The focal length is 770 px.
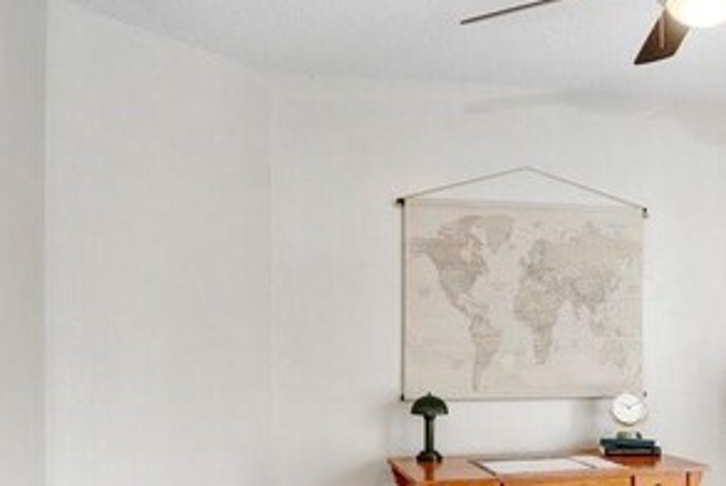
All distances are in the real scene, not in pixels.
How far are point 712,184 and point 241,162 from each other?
238cm

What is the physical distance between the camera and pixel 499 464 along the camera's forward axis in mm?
3209

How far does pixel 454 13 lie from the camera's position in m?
2.87

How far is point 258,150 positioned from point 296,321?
766mm

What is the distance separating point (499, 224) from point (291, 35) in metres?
1.27

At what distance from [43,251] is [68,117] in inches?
18.8

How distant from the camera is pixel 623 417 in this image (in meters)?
3.46

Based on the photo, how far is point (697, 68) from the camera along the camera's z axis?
3.38m

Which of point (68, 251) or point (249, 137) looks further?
point (249, 137)

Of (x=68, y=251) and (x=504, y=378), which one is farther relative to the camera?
(x=504, y=378)

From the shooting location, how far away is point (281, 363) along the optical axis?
3423mm

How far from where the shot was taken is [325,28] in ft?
9.96

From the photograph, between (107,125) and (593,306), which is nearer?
(107,125)

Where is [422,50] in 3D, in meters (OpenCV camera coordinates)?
(0.26, -0.78, 3.25)

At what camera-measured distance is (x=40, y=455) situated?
2.49 meters

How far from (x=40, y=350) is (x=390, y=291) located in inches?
60.7

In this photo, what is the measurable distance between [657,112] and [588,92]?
0.41m

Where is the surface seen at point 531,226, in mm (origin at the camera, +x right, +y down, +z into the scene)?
(815, -71, 3655)

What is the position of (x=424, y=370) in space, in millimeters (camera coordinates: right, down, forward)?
(292, 597, 3504)

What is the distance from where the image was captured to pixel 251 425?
10.7ft

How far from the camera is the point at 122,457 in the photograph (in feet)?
9.07
